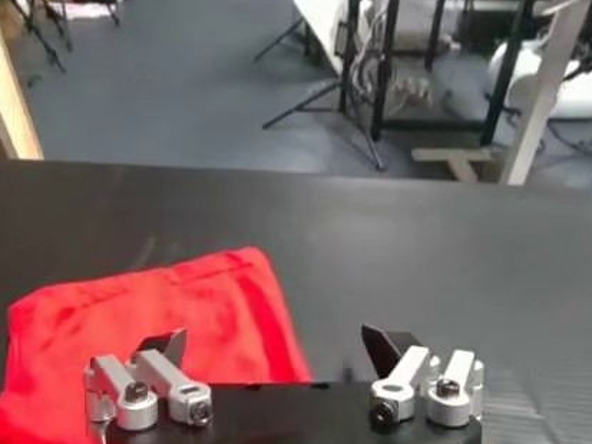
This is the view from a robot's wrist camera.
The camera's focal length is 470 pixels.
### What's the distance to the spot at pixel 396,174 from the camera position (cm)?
It's about 191.4 cm away.

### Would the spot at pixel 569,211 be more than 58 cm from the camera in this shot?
No

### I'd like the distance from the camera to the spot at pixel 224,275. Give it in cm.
That's 27.4 cm.

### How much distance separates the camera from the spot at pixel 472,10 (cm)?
331.9 cm or so.

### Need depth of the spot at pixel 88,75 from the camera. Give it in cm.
That's 283.1 cm.

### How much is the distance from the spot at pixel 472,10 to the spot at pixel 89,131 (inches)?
The distance is about 104.0 in.

